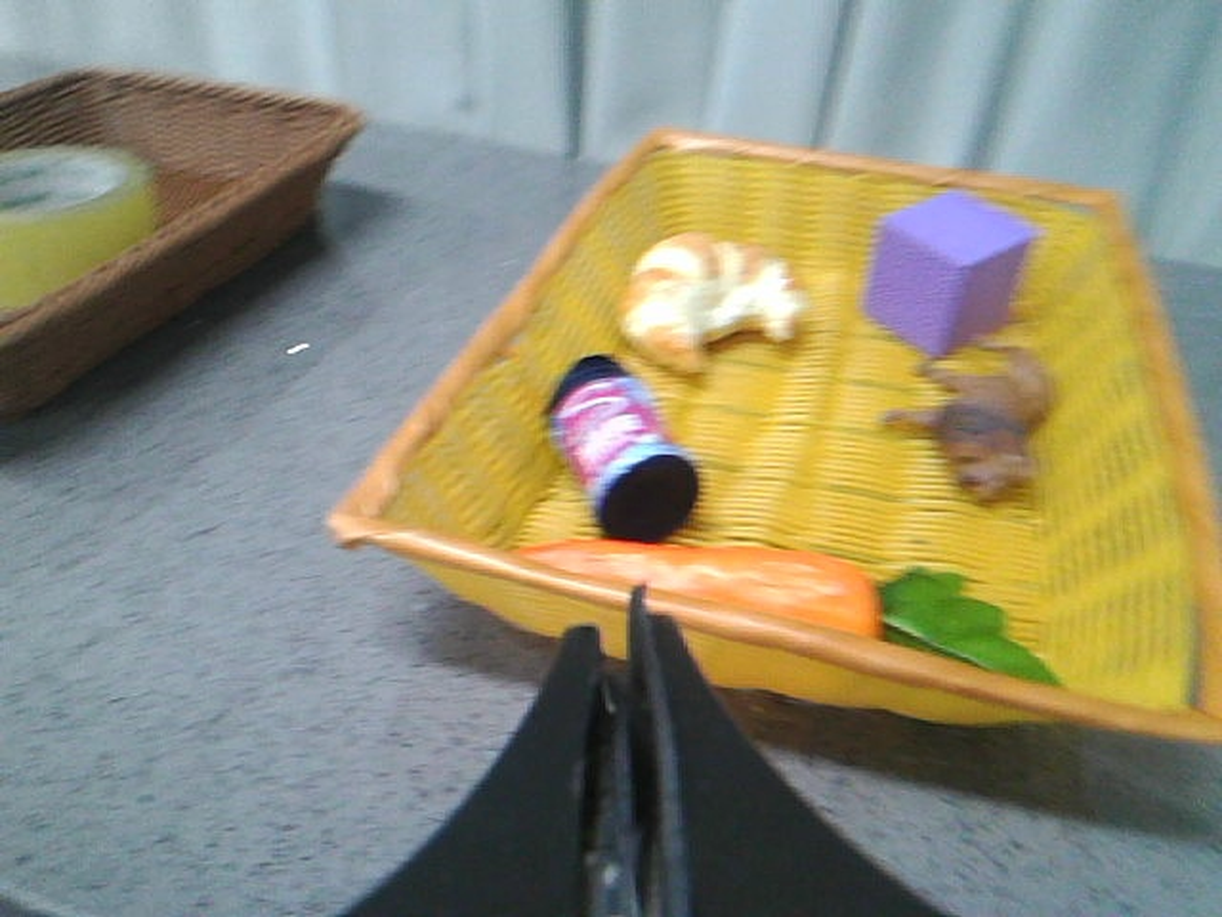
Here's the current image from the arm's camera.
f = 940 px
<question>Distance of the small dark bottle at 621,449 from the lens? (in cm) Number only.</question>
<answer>37.1</answer>
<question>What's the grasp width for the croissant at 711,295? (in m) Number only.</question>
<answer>0.094</answer>
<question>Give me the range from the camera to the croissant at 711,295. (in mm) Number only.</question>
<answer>499</answer>
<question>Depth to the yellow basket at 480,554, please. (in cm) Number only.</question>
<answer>29.4</answer>
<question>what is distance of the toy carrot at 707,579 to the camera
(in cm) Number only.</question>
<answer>33.5</answer>
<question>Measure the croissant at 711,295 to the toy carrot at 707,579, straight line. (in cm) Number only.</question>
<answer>20.8</answer>
